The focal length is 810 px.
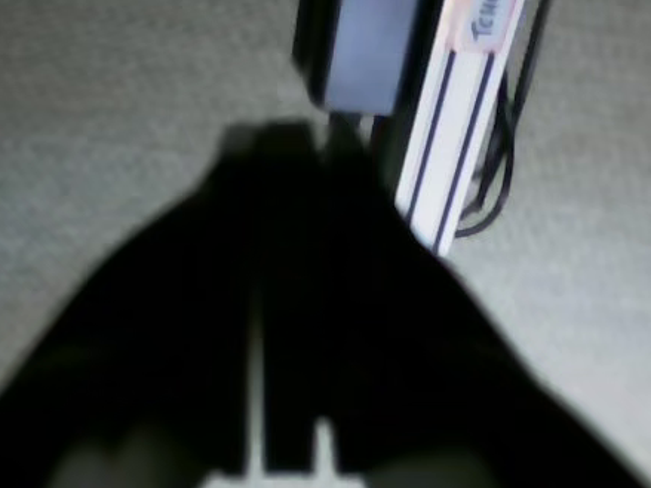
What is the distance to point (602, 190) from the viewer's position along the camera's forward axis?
0.734 metres

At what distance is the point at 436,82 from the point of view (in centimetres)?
51.3

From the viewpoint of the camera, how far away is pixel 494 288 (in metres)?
0.781

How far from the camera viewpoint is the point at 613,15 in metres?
0.650

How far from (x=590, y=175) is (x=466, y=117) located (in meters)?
0.245

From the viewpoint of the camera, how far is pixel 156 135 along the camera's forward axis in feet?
2.294

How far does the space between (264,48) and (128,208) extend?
0.195m

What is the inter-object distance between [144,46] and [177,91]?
0.045m

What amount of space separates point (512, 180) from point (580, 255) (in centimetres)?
11.4

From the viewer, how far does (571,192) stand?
0.732 metres

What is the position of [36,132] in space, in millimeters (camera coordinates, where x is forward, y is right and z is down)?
(687, -249, -95)

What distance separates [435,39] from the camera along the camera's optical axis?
49.7cm

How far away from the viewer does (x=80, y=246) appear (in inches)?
29.67

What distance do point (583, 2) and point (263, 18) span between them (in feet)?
0.825

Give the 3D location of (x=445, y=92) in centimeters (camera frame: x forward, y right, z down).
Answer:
(51.7, 7.6, -9.5)

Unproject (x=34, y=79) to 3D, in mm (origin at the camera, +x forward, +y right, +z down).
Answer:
(662, -241, -136)

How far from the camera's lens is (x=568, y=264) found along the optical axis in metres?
0.775
